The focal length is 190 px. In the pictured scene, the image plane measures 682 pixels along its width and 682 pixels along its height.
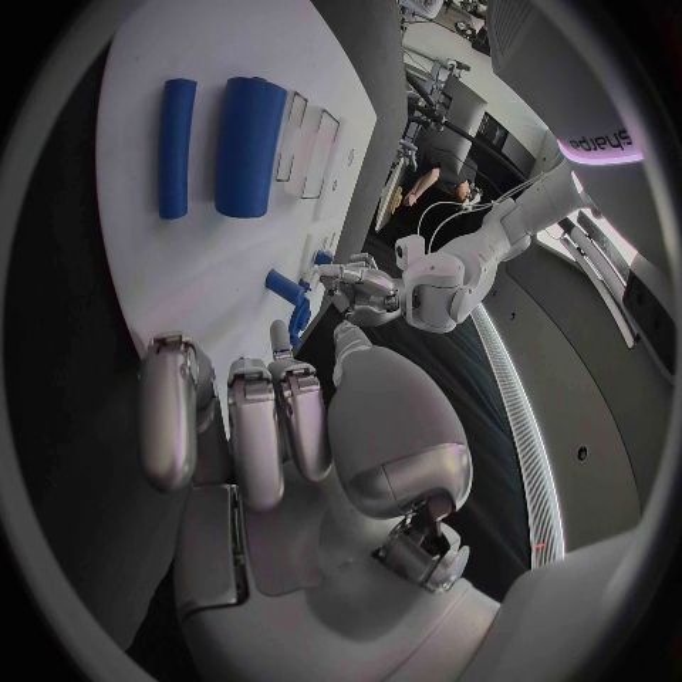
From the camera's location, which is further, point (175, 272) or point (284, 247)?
point (284, 247)

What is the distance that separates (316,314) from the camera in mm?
499

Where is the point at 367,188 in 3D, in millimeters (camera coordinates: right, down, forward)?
(82, -322, 441)

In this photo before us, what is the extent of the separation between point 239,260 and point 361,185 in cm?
37.2

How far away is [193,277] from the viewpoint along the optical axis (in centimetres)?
10.0

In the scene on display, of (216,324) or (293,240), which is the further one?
(293,240)

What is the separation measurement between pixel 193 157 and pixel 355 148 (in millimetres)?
250

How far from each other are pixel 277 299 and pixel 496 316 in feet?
8.175

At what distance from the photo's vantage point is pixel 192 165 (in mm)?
66

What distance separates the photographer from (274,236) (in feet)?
0.561

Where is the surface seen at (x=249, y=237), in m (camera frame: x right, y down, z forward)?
(-0.070, -0.067, 0.137)

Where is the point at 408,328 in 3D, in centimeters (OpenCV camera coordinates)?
(52.3, -6.7, 132.8)

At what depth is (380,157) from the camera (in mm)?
415

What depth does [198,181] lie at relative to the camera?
0.074 meters

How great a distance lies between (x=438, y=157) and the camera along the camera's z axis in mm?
1057

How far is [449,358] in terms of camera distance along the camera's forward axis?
4.214 feet

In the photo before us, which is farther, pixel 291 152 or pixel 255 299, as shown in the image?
pixel 255 299

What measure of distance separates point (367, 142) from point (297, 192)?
0.761 feet

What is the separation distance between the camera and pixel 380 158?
424mm

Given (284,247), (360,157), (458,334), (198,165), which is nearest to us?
(198,165)

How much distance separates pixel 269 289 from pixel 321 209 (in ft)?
0.404

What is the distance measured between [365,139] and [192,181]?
301 millimetres

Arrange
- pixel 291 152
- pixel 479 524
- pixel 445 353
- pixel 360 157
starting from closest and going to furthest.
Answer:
pixel 291 152 → pixel 360 157 → pixel 479 524 → pixel 445 353
